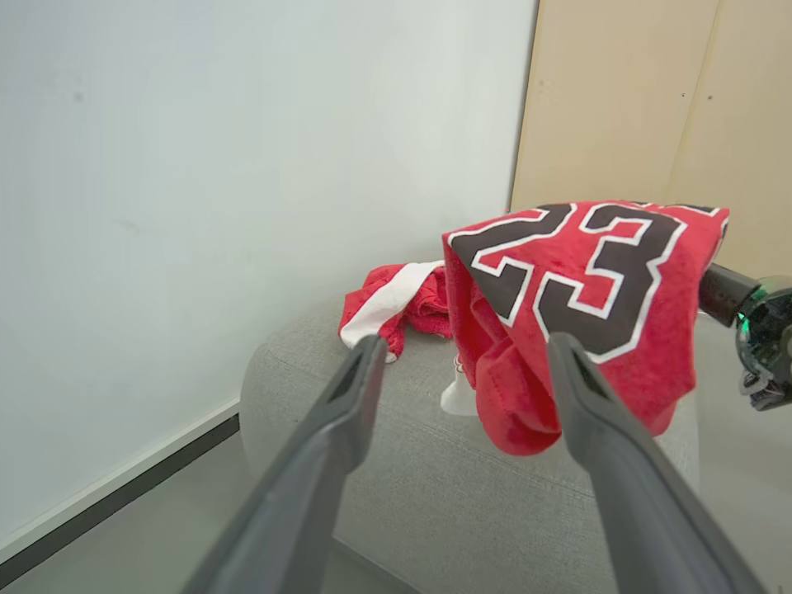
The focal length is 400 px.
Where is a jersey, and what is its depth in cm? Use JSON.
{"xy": [587, 280], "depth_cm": 17.0}
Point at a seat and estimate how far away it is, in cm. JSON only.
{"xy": [423, 462], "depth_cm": 41.0}
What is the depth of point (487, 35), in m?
1.171
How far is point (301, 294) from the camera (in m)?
0.855
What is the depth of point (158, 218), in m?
0.568
